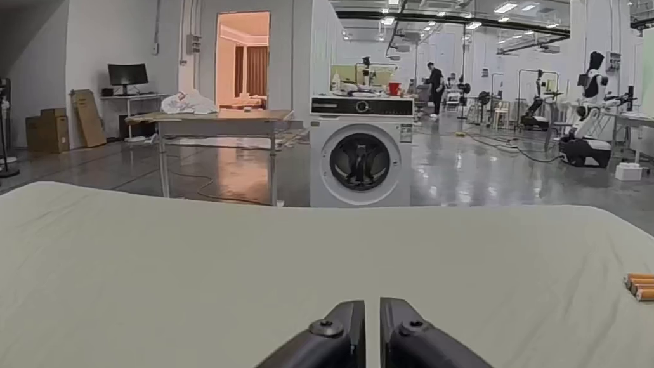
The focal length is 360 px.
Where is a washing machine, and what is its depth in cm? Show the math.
Pixel: (360, 134)
Endpoints: (310, 151), (411, 151)
Span in the image = 411 - 310 = 101 px
Real span ≈ 57.1 cm
Depth = focal length × real span / span in the image = 360 × 57.1 / 101 = 203.5 cm
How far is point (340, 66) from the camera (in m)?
7.531
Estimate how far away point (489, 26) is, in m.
7.606
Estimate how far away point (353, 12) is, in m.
7.601
